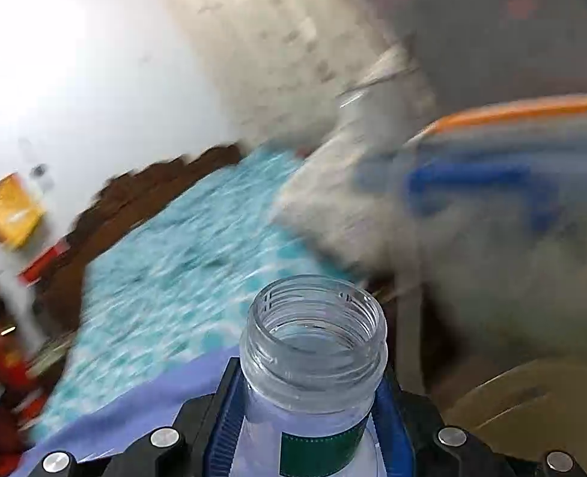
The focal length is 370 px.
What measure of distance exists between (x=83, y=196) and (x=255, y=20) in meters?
1.470

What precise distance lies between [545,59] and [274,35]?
1533 millimetres

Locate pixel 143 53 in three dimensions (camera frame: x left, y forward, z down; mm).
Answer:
(1012, 2160, -1281)

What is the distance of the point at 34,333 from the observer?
1.943 metres

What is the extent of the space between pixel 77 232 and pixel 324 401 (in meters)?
2.393

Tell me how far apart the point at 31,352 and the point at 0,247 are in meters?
0.709

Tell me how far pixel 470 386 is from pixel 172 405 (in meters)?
0.480

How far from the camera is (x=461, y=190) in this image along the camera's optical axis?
28.4 centimetres

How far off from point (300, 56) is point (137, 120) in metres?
1.262

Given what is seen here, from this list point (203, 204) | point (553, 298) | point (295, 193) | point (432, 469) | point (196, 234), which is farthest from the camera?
point (203, 204)

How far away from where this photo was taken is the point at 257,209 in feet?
4.795

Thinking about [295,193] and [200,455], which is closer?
[200,455]

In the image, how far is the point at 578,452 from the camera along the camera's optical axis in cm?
22.0

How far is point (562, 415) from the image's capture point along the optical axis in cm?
25.3

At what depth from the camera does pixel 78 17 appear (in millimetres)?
1933

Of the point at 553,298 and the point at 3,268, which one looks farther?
the point at 3,268

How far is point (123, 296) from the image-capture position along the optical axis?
4.812ft

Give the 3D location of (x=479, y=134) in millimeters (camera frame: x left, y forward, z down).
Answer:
(-143, 256, -84)

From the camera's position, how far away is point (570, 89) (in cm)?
22.5

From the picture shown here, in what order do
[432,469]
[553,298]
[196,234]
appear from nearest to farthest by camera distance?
[432,469]
[553,298]
[196,234]

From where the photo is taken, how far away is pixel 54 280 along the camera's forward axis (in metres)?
1.989

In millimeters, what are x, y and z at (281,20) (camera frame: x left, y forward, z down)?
(59, 1415, -955)

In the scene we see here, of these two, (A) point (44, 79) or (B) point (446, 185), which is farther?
(A) point (44, 79)
